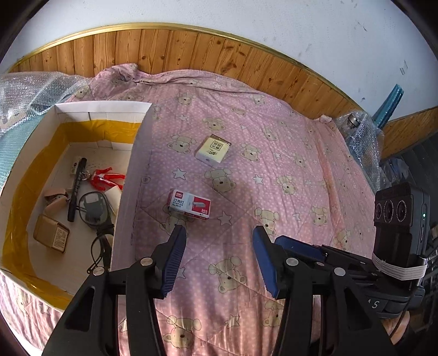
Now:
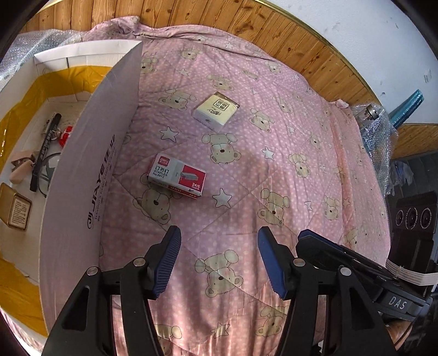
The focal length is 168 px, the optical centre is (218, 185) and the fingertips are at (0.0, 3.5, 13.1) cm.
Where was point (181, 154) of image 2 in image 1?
[191, 188]
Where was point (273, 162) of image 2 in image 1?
[262, 186]
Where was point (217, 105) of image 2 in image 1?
[213, 146]
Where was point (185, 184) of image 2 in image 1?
[196, 210]
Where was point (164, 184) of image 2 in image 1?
[181, 211]
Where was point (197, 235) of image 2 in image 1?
[208, 247]
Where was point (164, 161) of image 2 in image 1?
[179, 195]
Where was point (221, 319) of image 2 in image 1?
[232, 311]
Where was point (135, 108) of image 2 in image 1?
[149, 154]
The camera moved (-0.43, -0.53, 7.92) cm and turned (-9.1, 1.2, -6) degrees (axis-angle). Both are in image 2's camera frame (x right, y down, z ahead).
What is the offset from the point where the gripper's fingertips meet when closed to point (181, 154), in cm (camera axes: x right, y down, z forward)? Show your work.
Match in image 1: (191, 188)
Lens distortion: small
With the camera's turn undone = (191, 188) rotated by (9.1, -1.2, 6) degrees = (188, 158)
Shift in x = 188 - 181 = 7 px, too small to triangulate
Depth by eye: about 23.4 cm
Right of the camera: about -5.3 cm
Down from the camera: about -4.4 cm
Offset = (right, down, depth) - fingertips = (-5.3, -4.4, 23.4) - (0.0, 3.5, 13.1) = (-5.3, -7.9, 10.3) cm
Between the fingers? no
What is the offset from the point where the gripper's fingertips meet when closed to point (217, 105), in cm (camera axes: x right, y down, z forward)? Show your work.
Match in image 1: (213, 146)
Lens distortion: too large to triangulate
Depth by eye: about 26.5 cm
Right of the camera: about -0.2 cm
Down from the camera: about -13.7 cm
Offset = (right, down, depth) - fingertips = (-0.2, -13.7, 26.5) - (0.0, 3.5, 13.1) = (-0.2, -17.2, 13.4) cm
Between the fingers? no
